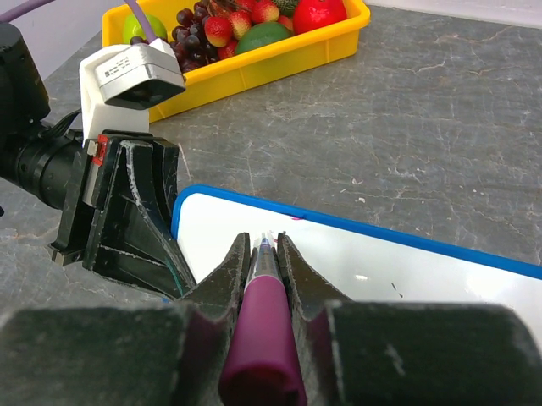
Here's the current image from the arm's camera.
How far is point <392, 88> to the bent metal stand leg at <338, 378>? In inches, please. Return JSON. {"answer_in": null}
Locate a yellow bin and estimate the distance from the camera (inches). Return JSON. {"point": [271, 63], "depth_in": 17.7}
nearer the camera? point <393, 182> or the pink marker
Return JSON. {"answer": "pink marker"}
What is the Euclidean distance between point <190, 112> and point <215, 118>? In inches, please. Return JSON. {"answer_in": 1.7}
